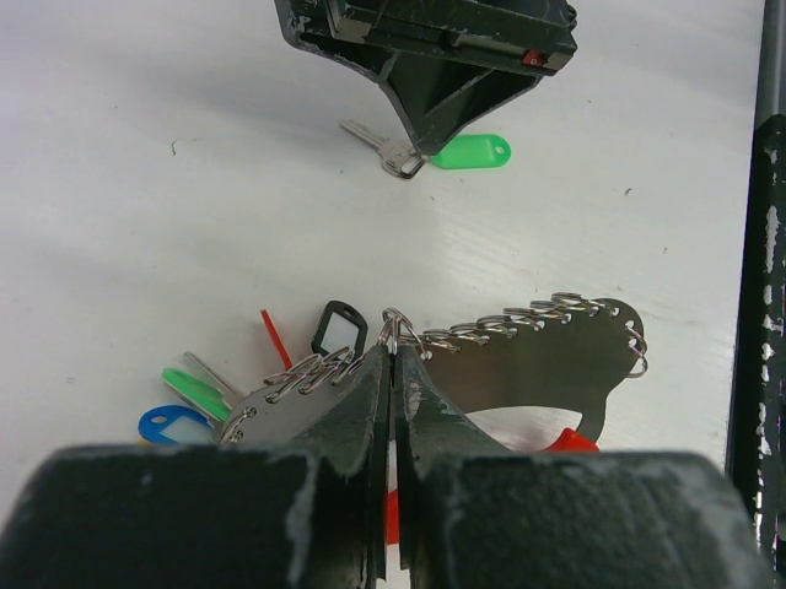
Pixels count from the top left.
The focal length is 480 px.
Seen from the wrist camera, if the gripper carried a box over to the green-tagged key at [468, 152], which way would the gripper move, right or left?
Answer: Right.
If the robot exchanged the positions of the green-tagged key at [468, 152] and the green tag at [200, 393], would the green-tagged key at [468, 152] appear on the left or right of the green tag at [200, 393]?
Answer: Left.
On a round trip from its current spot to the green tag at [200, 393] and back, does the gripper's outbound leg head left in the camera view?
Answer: Yes.
